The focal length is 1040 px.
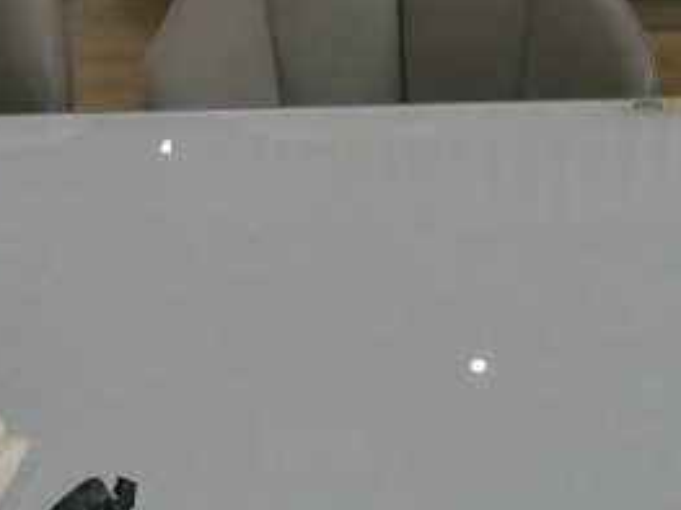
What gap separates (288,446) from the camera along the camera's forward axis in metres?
0.51

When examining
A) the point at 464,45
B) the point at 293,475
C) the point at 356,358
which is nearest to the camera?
the point at 293,475

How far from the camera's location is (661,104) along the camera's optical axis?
2.792 ft

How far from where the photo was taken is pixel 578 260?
649mm

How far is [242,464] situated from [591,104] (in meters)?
0.50

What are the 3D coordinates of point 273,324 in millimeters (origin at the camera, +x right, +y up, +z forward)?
(-38, -41, 606)

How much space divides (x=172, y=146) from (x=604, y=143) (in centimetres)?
34.3

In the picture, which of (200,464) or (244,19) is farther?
(244,19)

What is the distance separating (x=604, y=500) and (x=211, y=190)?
0.41 m

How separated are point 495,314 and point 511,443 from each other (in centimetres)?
11.6

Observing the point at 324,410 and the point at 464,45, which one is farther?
the point at 464,45

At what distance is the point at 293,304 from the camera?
0.62 m

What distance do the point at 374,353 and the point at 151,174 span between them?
298 millimetres

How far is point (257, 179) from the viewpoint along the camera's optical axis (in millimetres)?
778

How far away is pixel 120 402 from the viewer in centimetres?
54.9

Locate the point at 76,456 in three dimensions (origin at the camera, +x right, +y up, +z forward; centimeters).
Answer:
(-12.8, -9.8, 51.2)

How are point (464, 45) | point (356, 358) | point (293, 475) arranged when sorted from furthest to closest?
point (464, 45) > point (356, 358) > point (293, 475)

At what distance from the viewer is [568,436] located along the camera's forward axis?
1.646ft

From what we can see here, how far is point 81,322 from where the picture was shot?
62.2 cm

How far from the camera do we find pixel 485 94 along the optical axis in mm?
990

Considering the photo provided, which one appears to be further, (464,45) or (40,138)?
(464,45)

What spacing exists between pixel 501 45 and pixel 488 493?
0.60 m

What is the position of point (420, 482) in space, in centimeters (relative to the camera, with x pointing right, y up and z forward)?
(3.8, -10.7, 48.1)
